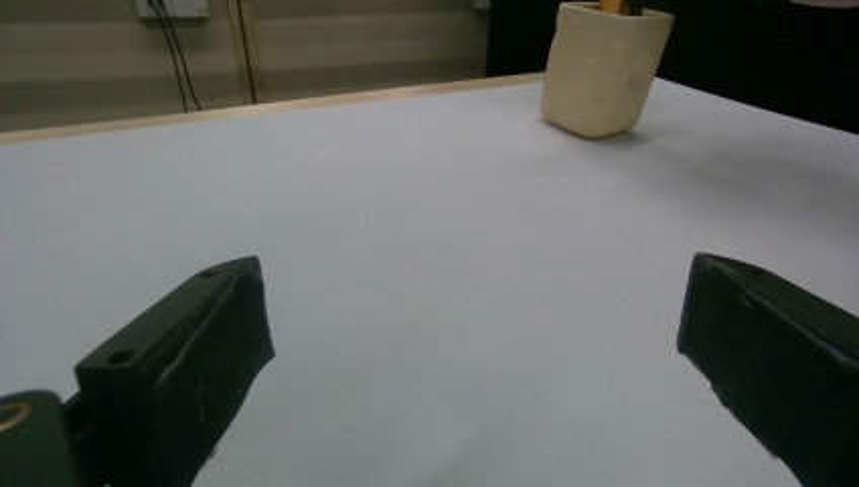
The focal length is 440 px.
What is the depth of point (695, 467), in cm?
16.3
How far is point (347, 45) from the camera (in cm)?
150.8
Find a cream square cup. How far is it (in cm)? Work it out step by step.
Pixel: (606, 45)
Edge pixels: (550, 58), (651, 81)
Span in the image = √((651 − 550)² + (81 − 58)²) = 104 px
Real span ≈ 9.6 cm
Distance from the camera = focal length × real span ÷ span in the image = 440 × 9.6 ÷ 104 = 40.6 cm
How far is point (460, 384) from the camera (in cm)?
18.6
